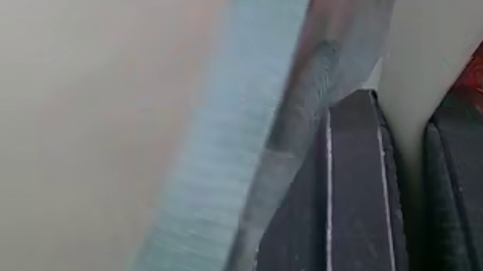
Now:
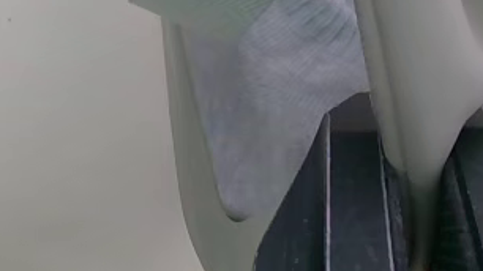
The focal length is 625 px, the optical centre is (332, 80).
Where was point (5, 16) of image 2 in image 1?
out of view
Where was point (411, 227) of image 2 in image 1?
on the gripper
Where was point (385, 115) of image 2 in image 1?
moved
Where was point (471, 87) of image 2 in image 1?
moved
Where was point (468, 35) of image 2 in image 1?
moved
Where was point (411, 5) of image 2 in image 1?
moved
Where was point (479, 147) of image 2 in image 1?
on the gripper
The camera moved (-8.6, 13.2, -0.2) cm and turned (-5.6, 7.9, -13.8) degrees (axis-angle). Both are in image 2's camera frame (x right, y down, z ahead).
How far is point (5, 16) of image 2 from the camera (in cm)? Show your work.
Same point in image 1: out of view, so can't triangulate
Depth by eye ≈ 20.3 cm
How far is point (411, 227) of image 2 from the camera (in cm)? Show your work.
Same point in image 1: it moves with the camera, so can't triangulate
Depth by eye ≈ 7.2 cm
